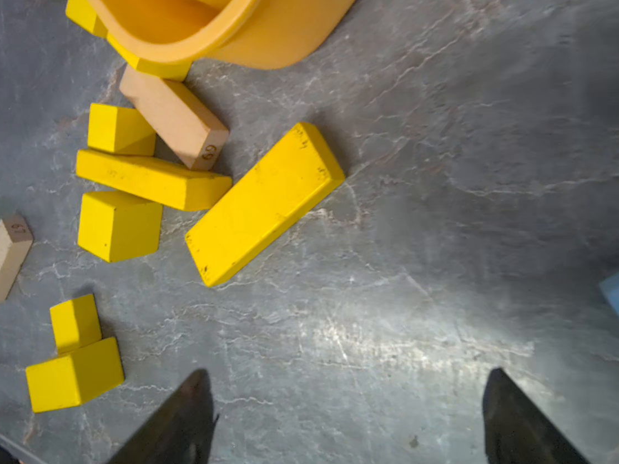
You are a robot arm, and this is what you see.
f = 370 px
Scanning the photo from the right edge inward, does the tan block at 187,126 show up later than the wide yellow block at 298,175?
Answer: Yes.
After turning the image 90 degrees counterclockwise, is the wide yellow block at 298,175 above or below the yellow cube at 120,221?
Answer: Above.
If you swept your gaze across the photo from one side edge to the other, which edge, right or left, should you start from to reach the tan block at 187,126 as late as possible?
Answer: Right.
To move the yellow cube at 120,221 toward the frame edge it is already nearest, should the wrist yaw right or left?
Answer: Right.
